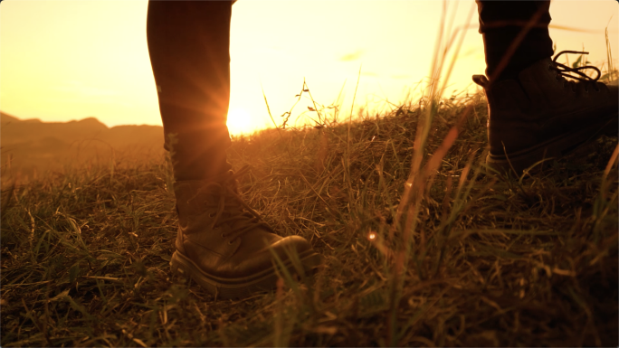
How far from the camera would you say the worn leather boot seen at (230,241) is, in centimeters? Just the number.
Answer: 84.2
How far from the camera would you say the boot sole seen at (239,282) is, in centimeters? Just the number.
Answer: 79.7
How far from the camera would you say pixel (575,96) is, in centimeters? Just the number.
Answer: 92.0
